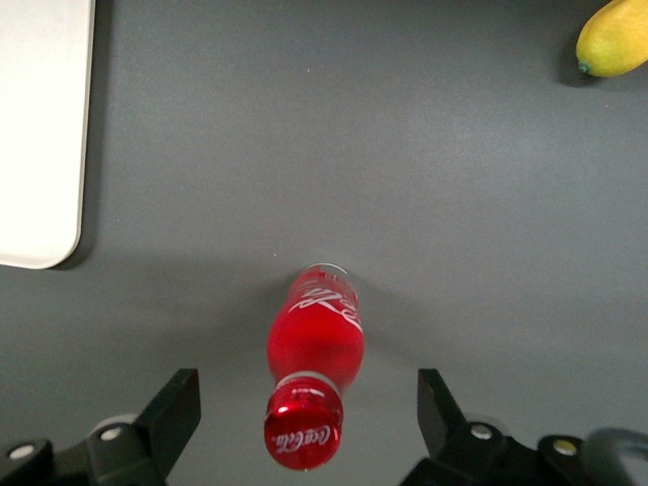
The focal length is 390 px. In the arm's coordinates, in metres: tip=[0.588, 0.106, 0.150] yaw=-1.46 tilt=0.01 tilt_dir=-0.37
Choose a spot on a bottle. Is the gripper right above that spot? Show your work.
Bottle: pixel (316, 339)
Spot straight below the gripper: (304, 377)
Gap right in the image ≈ 0.004 m
Gap up in the image ≈ 0.007 m
Image right, in the arm's axes = (cos(yaw), sin(yaw)) = (cos(-1.46), sin(-1.46)) = (0.111, -0.994)
Image up, in the arm's axes = (-sin(yaw), cos(yaw)) = (0.994, 0.111)
Move = gap right × image right + gap up × image up = 0.004 × (0.111, -0.994) + 0.007 × (0.994, 0.111) = (0.007, -0.003) m
New position = tip + move = (0.588, 0.106) + (0.007, -0.003) = (0.595, 0.103) m
Distance to move = √(0.007² + (-0.003)²) = 0.008 m
Lined up (within 0.02 m)? 0.008 < 0.02, so yes
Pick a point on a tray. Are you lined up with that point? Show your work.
Tray: pixel (42, 133)
Spot straight below the gripper: (304, 377)
Gap right in the image ≈ -0.205 m
Gap up in the image ≈ 0.124 m
Image right, in the arm's axes = (cos(yaw), sin(yaw)) = (cos(-1.46), sin(-1.46)) = (0.111, -0.994)
Image up, in the arm's axes = (-sin(yaw), cos(yaw)) = (0.994, 0.111)
Move = gap right × image right + gap up × image up = -0.205 × (0.111, -0.994) + 0.124 × (0.994, 0.111) = (0.101, 0.218) m
New position = tip + move = (0.588, 0.106) + (0.101, 0.218) = (0.689, 0.324) m
Distance to move = √(0.101² + 0.218²) = 0.240 m
Lined up (within 0.02 m)? 0.240 ≥ 0.02, so no
